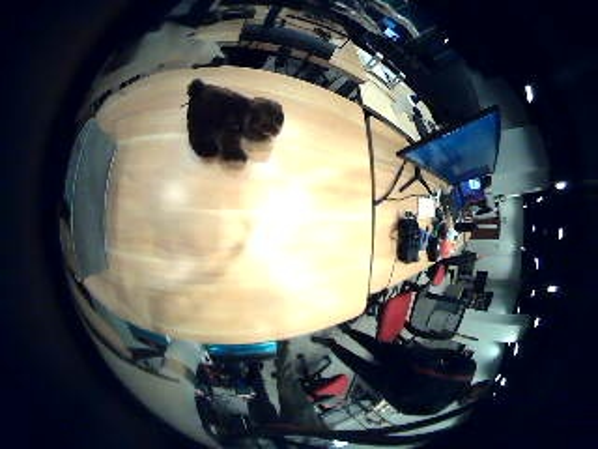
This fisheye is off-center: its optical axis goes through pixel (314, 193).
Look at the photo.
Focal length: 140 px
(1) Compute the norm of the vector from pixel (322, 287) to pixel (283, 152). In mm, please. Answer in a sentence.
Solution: The distance separating pixel (322, 287) and pixel (283, 152) is roughly 347 mm.
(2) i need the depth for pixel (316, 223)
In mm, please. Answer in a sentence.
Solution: Pixel (316, 223) sits 338 mm from the camera.
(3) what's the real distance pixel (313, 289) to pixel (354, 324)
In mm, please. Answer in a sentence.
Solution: The estimated distance from pixel (354, 324) to pixel (313, 289) is 1438 mm.
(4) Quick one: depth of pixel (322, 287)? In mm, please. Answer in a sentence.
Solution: Pixel (322, 287) lies at roughly 327 mm from the camera.
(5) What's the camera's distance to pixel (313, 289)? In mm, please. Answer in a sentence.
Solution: The camera depth at pixel (313, 289) is 315 mm.
